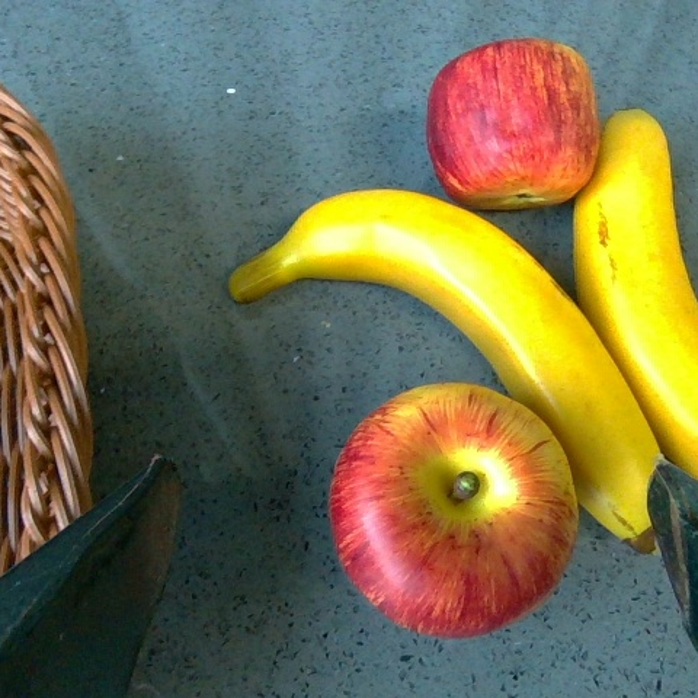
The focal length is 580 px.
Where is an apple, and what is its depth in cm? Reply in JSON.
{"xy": [452, 502], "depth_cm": 15.7}
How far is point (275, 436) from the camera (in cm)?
22.6
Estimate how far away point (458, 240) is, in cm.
22.0
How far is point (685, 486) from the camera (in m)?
0.091
